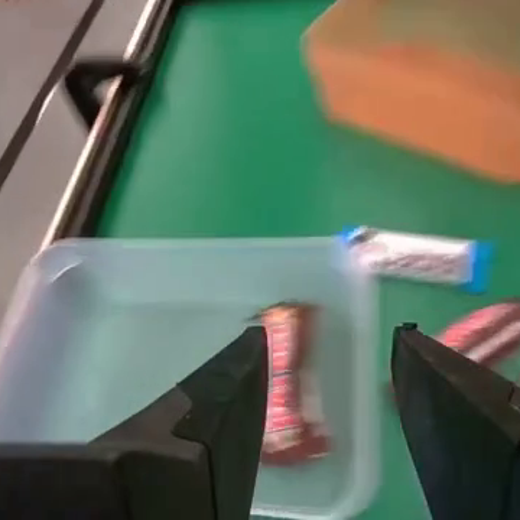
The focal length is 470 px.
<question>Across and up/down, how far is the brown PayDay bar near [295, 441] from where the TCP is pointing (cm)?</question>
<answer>left by 0.7 centimetres, down by 10.5 centimetres</answer>
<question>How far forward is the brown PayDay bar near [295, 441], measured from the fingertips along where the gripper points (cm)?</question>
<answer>9.0 centimetres</answer>
